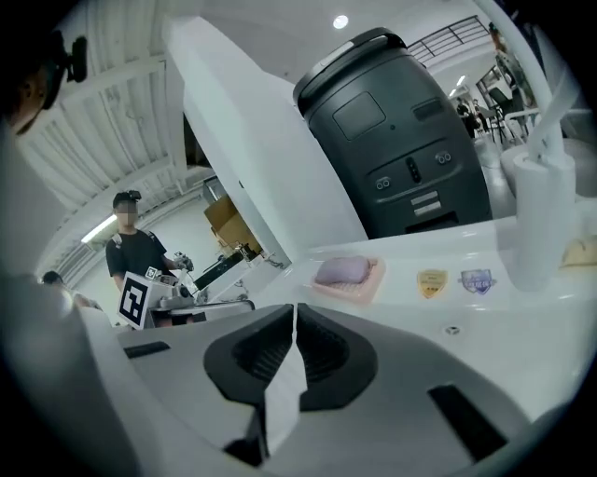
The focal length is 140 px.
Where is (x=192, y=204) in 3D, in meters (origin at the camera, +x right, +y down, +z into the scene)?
(-2.472, -0.792, 2.842)

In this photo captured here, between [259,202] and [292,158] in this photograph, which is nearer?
[292,158]

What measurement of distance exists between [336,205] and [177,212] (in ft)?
11.917

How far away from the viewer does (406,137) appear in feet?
1.076

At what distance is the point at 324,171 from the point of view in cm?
44.6

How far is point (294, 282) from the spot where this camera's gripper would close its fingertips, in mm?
228

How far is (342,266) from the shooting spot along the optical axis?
216 mm

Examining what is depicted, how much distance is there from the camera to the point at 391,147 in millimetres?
370

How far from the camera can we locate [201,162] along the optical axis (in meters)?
2.262

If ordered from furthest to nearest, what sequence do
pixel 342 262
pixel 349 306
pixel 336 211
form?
pixel 336 211
pixel 342 262
pixel 349 306

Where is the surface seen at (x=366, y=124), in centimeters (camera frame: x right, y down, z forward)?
(23.4, -38.7, 37.3)

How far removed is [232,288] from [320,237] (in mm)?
392

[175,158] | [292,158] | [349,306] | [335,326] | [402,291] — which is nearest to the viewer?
[335,326]

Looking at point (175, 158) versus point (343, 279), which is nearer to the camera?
point (343, 279)

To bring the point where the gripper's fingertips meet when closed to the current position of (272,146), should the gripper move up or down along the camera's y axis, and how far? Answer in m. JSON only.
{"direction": "up", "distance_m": 0.304}

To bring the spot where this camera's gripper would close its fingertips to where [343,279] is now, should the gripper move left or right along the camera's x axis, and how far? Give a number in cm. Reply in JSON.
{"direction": "right", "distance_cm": 7.9}

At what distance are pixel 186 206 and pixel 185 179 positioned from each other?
677mm

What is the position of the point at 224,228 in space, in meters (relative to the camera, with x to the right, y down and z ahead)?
(-0.736, -0.093, 1.331)

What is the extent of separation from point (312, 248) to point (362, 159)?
37.2 cm

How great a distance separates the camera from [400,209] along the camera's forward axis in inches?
17.74

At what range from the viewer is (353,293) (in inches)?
7.30

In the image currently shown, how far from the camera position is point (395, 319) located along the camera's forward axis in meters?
0.132

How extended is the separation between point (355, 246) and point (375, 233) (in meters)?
0.372

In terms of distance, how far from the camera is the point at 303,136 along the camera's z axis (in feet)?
1.383

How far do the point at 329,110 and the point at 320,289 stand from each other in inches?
23.36

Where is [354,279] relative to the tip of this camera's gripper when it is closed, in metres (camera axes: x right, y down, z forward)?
(0.091, 0.009, 0.086)
